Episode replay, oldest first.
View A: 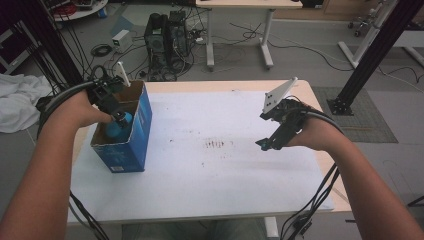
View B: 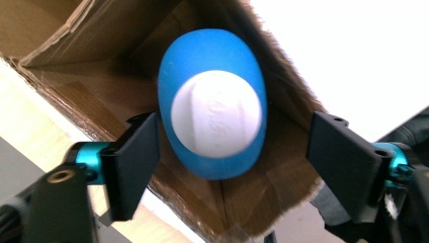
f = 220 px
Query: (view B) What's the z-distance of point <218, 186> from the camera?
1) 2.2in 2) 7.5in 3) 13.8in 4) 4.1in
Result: 2) 7.5in
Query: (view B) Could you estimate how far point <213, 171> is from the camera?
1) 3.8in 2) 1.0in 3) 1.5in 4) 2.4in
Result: 1) 3.8in
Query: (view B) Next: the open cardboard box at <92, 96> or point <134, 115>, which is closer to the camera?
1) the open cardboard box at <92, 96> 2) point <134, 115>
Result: 1) the open cardboard box at <92, 96>
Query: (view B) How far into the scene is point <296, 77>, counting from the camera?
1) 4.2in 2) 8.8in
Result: 1) 4.2in
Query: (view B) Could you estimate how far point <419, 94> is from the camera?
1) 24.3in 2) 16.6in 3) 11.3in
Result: 3) 11.3in
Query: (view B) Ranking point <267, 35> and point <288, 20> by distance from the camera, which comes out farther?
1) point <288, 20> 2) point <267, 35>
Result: 1) point <288, 20>
